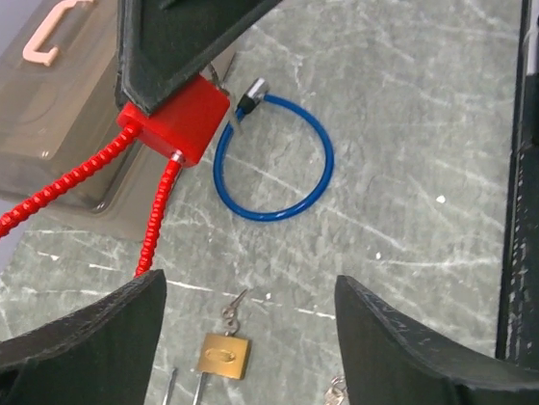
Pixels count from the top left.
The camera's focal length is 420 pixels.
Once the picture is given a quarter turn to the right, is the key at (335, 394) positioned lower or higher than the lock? lower
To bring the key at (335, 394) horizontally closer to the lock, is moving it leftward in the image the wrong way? no
